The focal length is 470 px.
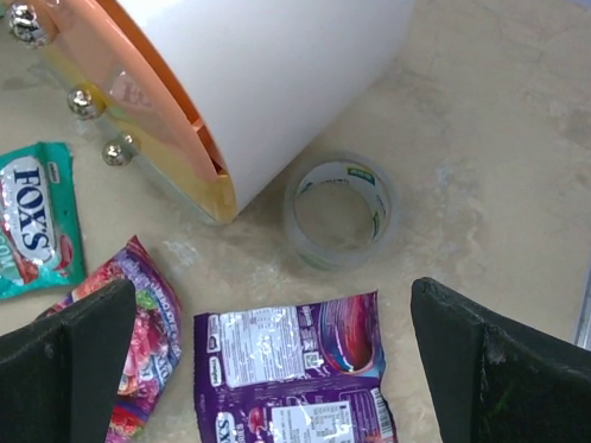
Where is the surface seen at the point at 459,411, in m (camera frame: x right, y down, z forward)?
(0.039, 0.046, 0.111)

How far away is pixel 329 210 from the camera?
430 mm

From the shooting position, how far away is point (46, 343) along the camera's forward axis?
90 mm

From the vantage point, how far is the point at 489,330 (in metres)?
0.099

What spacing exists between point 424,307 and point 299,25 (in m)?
0.154

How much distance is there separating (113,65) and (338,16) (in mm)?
116

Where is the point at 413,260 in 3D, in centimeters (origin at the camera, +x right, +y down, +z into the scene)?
(10.6, 3.5, 42.3)

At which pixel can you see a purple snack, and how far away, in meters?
(292, 413), 0.348 meters

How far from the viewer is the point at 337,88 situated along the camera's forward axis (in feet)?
0.953

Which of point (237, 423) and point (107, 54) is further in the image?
point (237, 423)

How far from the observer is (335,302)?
0.382 m

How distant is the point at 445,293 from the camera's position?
12.5 centimetres

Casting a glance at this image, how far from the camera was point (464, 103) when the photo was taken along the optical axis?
0.477 metres

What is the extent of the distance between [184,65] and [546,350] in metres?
0.171

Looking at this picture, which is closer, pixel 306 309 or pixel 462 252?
pixel 306 309

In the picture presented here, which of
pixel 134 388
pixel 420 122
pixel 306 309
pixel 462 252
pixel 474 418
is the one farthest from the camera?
pixel 420 122

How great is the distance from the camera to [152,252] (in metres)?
0.403

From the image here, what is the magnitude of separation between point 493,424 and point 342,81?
231 millimetres
